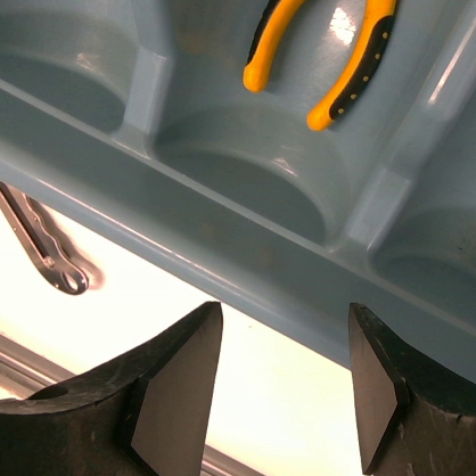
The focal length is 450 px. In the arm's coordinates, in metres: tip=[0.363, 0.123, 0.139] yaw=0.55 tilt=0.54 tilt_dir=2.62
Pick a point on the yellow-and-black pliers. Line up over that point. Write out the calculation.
Yellow-and-black pliers: pixel (279, 14)
Where the gripper would land: (331, 238)
Offset right in the picture: about -0.033 m
Offset up in the picture: about 0.099 m
Picture right, in the arm's axes = (cos(yaw), sin(yaw)) = (cos(0.55), sin(0.55)) = (0.853, 0.523)
Picture up, in the arm's axes = (-sin(yaw), cos(yaw)) = (-0.523, 0.853)
Move = offset right * picture right + offset up * picture up = -0.033 * (0.853, 0.523) + 0.099 * (-0.523, 0.853) = (-0.080, 0.067) m
Goal = tip + move = (0.363, 0.123) + (-0.080, 0.067) = (0.283, 0.190) m
Length of the move = sqrt((-0.080)^2 + 0.067^2) = 0.104 m
Lined up before moving (within 0.02 m)? 0.104 >= 0.02, so no
